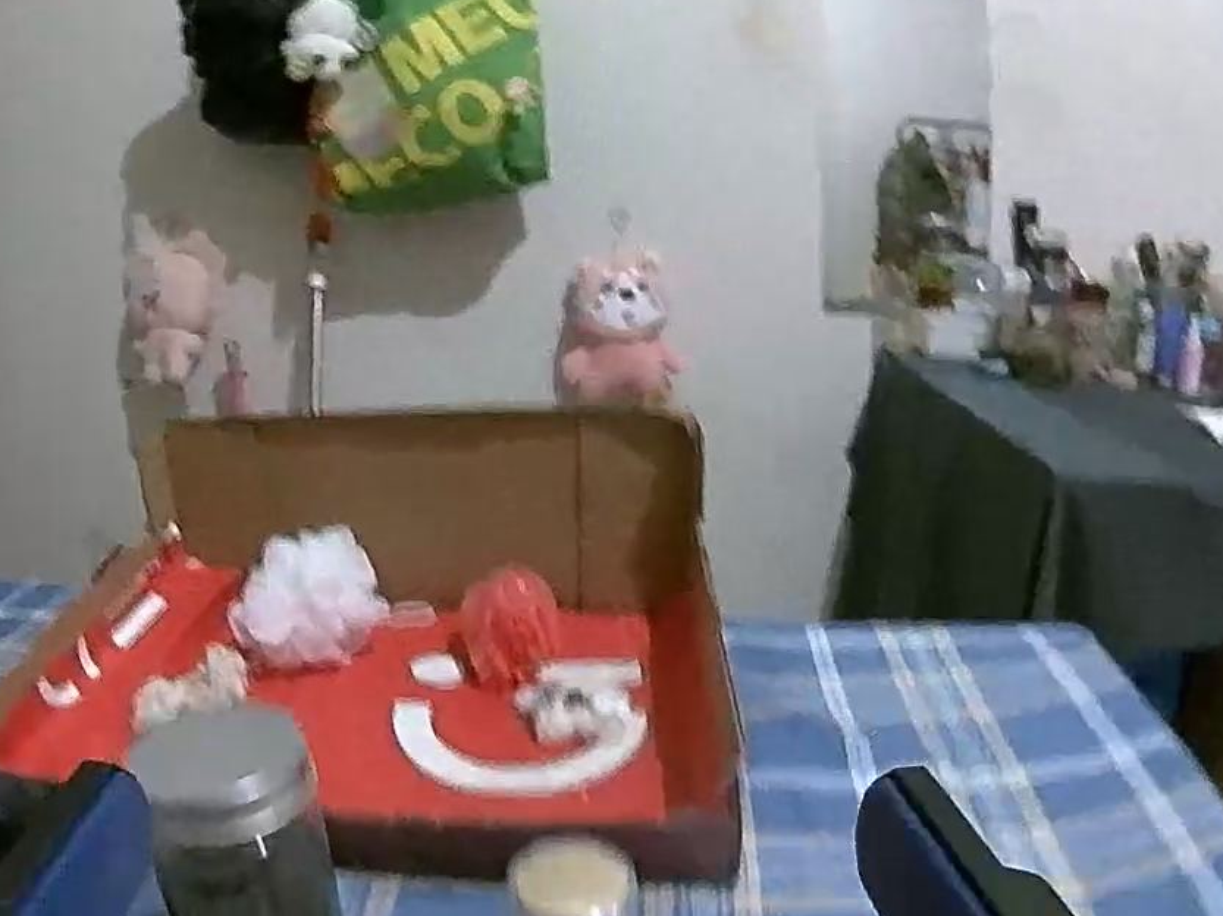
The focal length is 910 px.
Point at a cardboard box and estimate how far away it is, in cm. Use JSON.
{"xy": [590, 501], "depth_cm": 57.3}
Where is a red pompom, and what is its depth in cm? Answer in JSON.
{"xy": [508, 620], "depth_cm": 51.1}
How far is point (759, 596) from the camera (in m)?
1.557
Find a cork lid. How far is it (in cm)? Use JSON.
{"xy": [565, 878], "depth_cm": 26.5}
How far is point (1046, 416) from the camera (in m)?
0.943
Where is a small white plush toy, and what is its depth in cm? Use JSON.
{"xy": [329, 37], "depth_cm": 110.7}
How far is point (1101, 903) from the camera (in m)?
0.302
